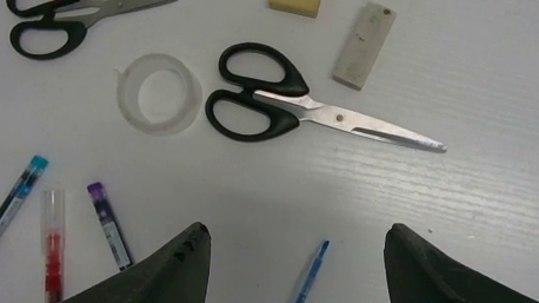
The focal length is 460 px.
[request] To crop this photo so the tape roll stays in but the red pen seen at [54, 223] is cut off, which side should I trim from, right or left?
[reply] Left
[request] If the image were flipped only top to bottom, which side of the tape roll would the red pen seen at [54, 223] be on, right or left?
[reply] Left
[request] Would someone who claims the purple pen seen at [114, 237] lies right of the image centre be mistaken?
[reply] Yes
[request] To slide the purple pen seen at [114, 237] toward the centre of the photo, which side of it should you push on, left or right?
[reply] Left
